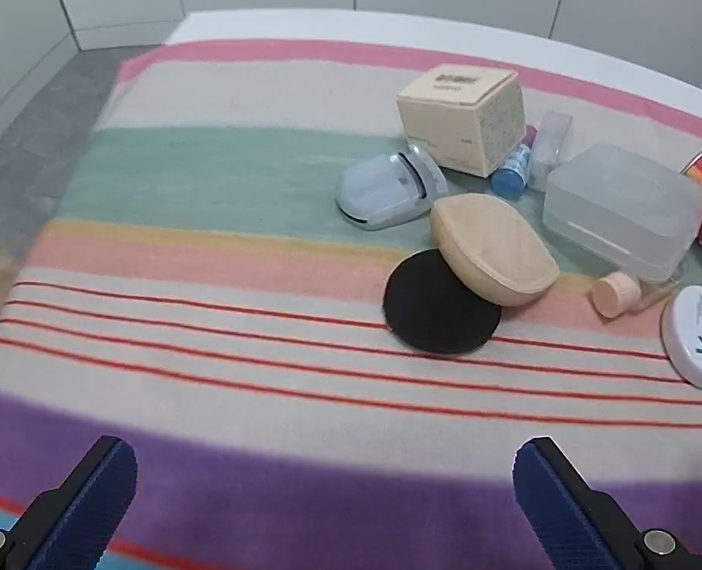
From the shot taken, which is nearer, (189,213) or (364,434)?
(364,434)

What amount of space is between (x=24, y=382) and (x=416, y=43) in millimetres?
357

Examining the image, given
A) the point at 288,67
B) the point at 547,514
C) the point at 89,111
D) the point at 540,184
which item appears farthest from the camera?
the point at 89,111

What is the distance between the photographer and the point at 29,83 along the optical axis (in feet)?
3.38

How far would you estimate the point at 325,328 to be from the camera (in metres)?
0.21

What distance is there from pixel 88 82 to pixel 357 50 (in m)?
1.12

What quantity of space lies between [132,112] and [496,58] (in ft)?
0.92

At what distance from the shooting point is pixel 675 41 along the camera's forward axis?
80.3cm

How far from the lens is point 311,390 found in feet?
0.64

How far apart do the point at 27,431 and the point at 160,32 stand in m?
1.29

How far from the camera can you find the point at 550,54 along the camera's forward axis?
0.35 m

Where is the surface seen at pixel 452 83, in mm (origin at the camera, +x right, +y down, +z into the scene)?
(54, -106, 229)

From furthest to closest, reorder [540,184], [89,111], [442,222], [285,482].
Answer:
[89,111] → [540,184] → [442,222] → [285,482]

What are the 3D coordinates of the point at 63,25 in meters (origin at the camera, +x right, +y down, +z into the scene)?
(-0.862, -0.814, 1.080)

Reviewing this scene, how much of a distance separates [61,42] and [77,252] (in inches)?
53.19

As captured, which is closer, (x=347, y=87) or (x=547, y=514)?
(x=547, y=514)

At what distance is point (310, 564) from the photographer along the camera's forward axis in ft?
0.52

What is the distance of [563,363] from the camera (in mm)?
203

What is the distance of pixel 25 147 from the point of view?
0.96m

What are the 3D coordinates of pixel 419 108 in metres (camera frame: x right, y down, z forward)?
(0.036, -0.093, 0.233)

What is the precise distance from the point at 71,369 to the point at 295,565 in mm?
138

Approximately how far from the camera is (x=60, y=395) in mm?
187

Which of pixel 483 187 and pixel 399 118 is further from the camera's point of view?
pixel 399 118
